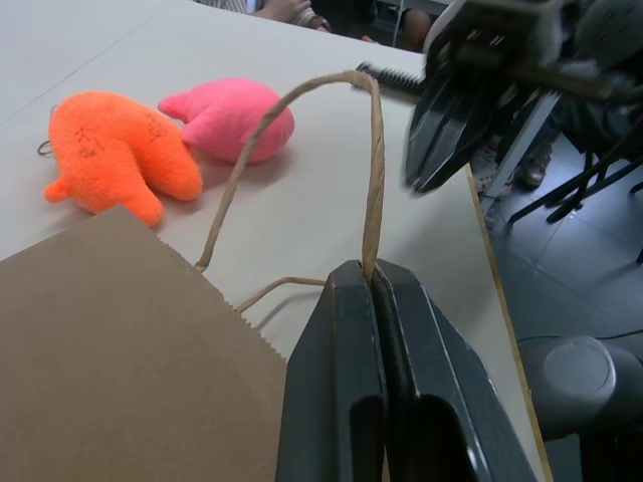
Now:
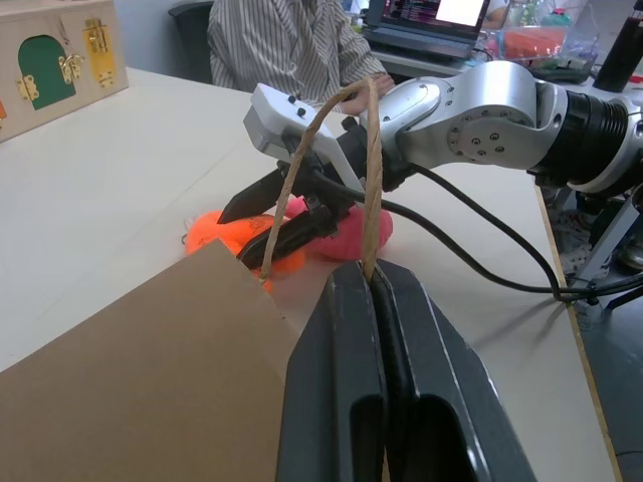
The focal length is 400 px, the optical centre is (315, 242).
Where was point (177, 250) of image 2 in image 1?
[37, 166]
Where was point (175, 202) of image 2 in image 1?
[32, 108]
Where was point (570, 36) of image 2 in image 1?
out of view
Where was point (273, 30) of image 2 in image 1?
out of view
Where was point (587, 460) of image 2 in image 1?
[487, 337]
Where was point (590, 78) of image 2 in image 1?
out of view
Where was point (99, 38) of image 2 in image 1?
out of view
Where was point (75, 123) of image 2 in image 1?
out of view
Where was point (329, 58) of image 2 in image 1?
out of view
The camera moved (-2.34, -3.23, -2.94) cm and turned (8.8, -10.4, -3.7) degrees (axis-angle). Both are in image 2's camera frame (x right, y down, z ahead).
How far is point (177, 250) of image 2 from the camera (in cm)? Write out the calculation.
Same point in image 1: (37, 166)
Lens distortion: small
With the camera's turn undone = (37, 166) rotated by (-8.8, 10.4, 3.7) degrees = (140, 219)
Parallax in x = 140 - 177 = -37 px
Pixels from centre = 140 - 315 = -175 px
Depth = (focal length × move right - pixels from centre × move ahead) / parallax = (400 × (-2.34) - (-175) × (-2.94)) / (-37) = (-936 - 514.5) / (-37) = -1450.5 / (-37) = 39.2 cm
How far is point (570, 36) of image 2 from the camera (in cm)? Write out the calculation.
Same point in image 1: out of view, so can't triangulate
Estimated depth ≈ 110.0 cm
